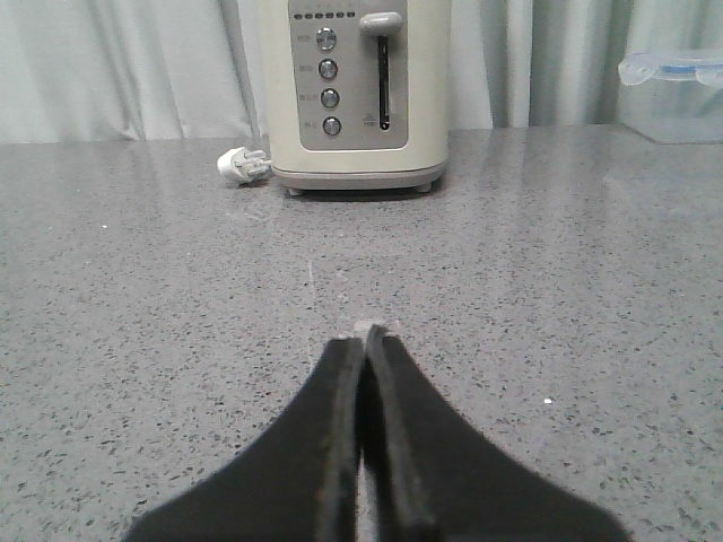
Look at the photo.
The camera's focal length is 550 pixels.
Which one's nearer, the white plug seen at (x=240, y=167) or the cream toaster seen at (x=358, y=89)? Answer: the cream toaster
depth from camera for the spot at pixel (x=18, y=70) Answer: approximately 67.6 centimeters
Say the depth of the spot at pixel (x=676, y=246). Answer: approximately 34.9 centimeters
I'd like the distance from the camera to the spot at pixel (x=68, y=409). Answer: approximately 23.6 centimeters
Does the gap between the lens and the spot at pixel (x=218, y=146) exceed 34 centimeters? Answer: yep
